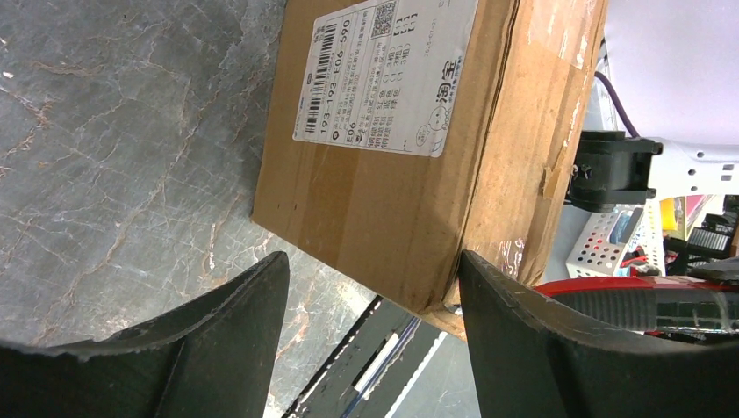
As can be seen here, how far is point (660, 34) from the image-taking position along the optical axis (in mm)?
567

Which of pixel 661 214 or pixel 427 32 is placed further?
pixel 661 214

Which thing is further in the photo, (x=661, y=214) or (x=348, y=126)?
(x=661, y=214)

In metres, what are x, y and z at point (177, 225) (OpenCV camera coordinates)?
(-0.127, 0.011, 0.253)

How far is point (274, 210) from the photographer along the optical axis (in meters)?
0.243

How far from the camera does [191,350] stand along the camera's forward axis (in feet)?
0.231

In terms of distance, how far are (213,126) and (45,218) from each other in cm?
10.6

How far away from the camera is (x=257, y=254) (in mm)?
293

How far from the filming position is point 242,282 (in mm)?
108

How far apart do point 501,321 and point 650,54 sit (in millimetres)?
706

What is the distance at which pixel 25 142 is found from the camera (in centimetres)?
19.9

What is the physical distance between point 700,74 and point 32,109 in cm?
79.1

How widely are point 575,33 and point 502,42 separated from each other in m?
0.060

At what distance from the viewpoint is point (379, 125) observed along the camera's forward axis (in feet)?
0.530

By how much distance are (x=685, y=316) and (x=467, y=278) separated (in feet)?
0.267

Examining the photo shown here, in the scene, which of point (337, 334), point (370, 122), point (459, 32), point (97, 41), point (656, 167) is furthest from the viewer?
point (656, 167)

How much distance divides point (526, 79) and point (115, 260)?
24.8 cm

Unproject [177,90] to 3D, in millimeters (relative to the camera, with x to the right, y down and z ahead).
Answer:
(-120, -74, 239)

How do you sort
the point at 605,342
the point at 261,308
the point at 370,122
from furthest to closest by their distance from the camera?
the point at 370,122, the point at 261,308, the point at 605,342

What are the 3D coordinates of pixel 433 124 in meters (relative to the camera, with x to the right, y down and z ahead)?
(0.023, -0.031, 0.139)

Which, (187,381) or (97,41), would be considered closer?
(187,381)

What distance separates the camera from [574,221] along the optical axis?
2.152 feet

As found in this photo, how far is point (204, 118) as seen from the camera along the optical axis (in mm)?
252
